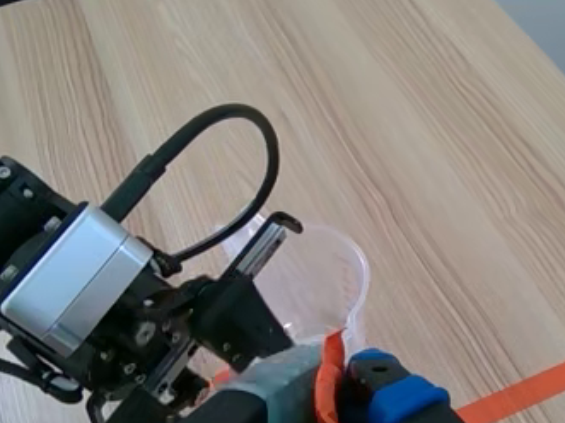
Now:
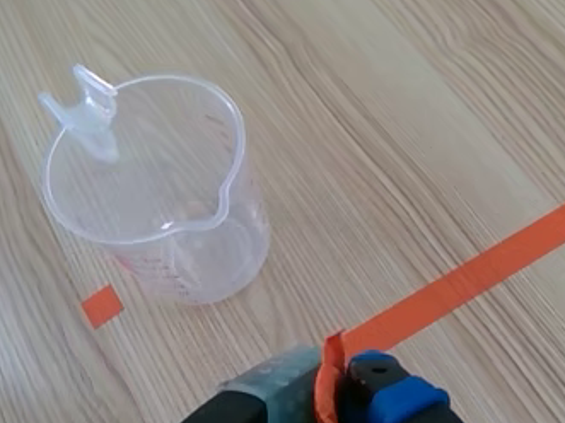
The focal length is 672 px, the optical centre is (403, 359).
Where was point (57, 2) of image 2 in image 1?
[211, 141]
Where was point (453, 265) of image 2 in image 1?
[501, 386]
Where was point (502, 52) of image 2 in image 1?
[553, 226]
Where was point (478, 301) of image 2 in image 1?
[518, 416]
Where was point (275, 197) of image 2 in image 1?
[369, 315]
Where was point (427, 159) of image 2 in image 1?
[488, 302]
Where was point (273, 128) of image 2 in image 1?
[372, 262]
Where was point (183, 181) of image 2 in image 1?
[300, 295]
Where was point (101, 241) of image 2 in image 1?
hidden
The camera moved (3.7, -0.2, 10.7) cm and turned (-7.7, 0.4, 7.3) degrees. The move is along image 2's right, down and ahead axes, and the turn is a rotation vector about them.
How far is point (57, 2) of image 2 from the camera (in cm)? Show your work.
In image 1: (211, 141)
Lens distortion: too large to triangulate
Depth by eye ~ 46.0 cm
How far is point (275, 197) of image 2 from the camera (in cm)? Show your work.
In image 1: (369, 315)
Lens distortion: small
Without the rotation = (369, 315) rotated by (7.7, -0.4, -7.3) degrees = (352, 228)
Shift in x = 352 - 275 = 77 px
Pixels from centre = 352 - 403 = -51 px
Depth = (focal length * move right - pixels from centre * move ahead) / shift = (672 * 3.7 - (-51) * 10.7) / 77 = (2486.4 - (-545.7)) / 77 = 3032.1 / 77 = 39.4 cm
